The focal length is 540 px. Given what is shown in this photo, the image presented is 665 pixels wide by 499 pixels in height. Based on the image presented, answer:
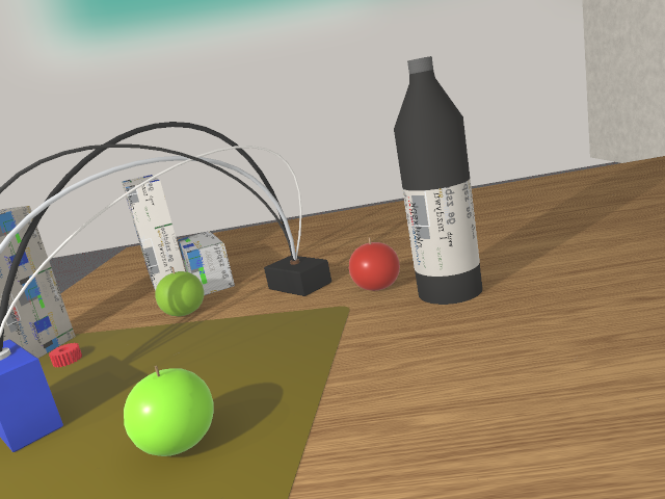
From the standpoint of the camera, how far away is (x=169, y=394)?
475 millimetres

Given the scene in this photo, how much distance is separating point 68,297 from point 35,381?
0.556m

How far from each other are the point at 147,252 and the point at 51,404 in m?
0.426

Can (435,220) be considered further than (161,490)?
Yes

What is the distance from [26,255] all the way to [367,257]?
0.494 meters

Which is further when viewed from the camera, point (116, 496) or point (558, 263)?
point (558, 263)

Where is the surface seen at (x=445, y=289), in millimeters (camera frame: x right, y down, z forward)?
(147, 52, 706)

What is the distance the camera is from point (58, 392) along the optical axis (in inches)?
26.46

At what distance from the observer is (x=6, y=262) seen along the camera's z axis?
0.756 metres

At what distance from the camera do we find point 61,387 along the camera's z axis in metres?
0.685

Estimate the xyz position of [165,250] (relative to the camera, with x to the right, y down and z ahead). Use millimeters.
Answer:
(-303, 1, 983)

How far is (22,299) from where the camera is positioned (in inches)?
30.46

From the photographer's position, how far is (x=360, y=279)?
780mm

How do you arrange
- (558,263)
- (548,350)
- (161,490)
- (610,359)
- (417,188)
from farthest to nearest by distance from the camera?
(558,263)
(417,188)
(548,350)
(610,359)
(161,490)

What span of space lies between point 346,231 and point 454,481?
79.9cm

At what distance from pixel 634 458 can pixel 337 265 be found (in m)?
0.613

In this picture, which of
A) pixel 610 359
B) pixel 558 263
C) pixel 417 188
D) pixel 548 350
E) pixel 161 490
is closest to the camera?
pixel 161 490

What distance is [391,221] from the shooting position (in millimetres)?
1179

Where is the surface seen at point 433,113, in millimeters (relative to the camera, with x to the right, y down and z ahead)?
(122, -163, 648)

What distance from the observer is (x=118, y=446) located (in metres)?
0.532

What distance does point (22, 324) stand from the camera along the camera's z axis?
2.533 feet

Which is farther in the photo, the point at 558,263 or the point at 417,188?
the point at 558,263

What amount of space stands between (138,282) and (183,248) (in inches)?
7.96
